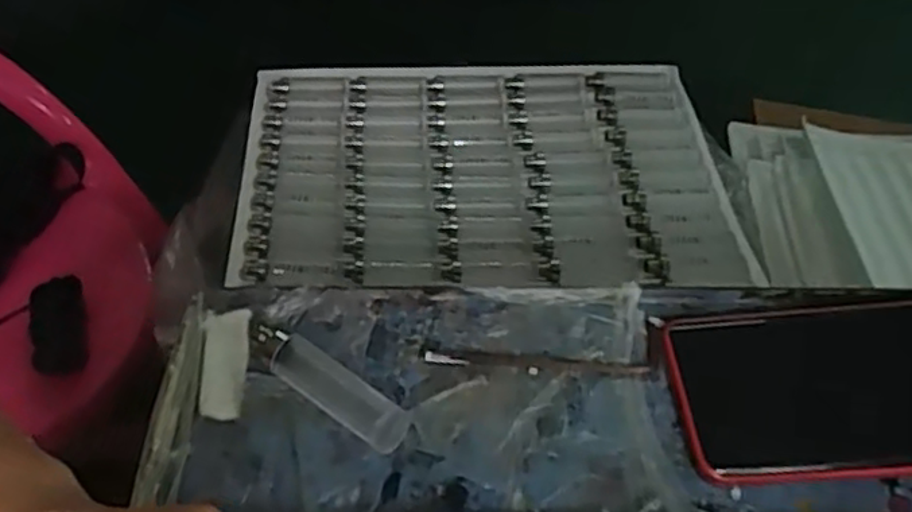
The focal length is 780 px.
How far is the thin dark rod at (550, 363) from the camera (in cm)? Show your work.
Edges: (420, 356), (651, 369)
Physical size ≈ 11.0 cm
Size in pixels = √((651 − 420)² + (369 − 356)²) = 231 px
Distance = focal length × physical size ÷ size in pixels = 780 × 11.0 ÷ 231 = 37.1 cm
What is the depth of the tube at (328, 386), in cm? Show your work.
Edges: (249, 326), (403, 440)
Physical size ≈ 9.0 cm
Size in pixels = √((403 − 249)² + (440 − 326)²) = 192 px
Distance = focal length × physical size ÷ size in pixels = 780 × 9.0 ÷ 192 = 36.6 cm
